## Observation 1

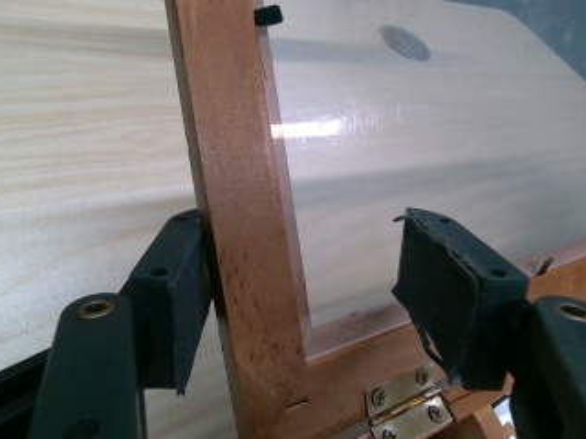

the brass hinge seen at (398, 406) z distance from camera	9 cm
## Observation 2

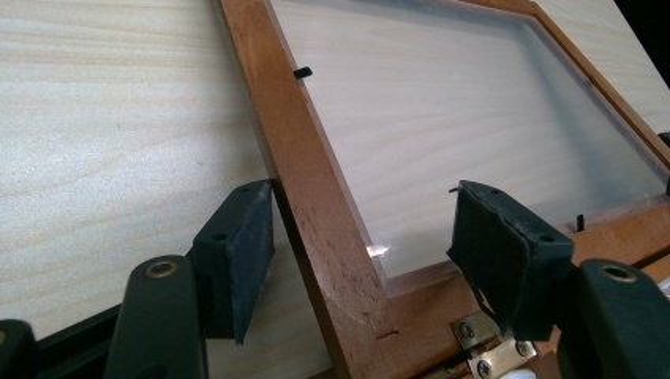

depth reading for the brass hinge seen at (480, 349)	8 cm
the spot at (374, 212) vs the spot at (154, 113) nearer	the spot at (154, 113)
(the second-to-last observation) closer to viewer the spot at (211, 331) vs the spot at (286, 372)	the spot at (286, 372)
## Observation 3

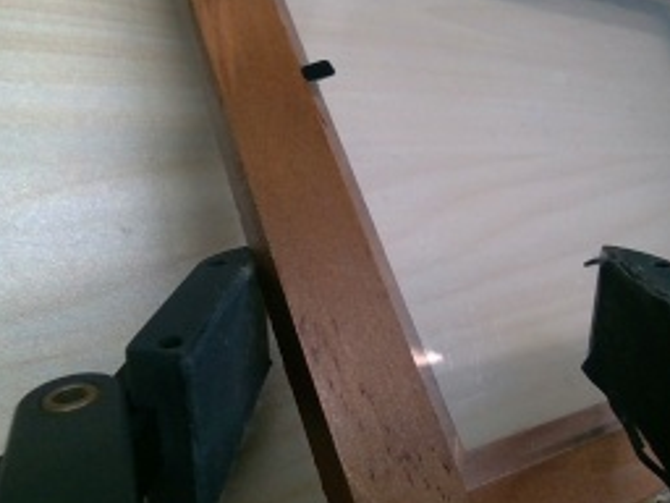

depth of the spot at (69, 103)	12 cm
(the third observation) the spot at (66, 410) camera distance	6 cm
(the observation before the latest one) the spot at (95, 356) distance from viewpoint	6 cm
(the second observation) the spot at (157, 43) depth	13 cm
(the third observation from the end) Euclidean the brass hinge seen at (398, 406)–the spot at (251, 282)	4 cm
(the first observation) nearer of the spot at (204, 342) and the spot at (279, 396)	the spot at (279, 396)
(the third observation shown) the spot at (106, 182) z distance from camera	12 cm
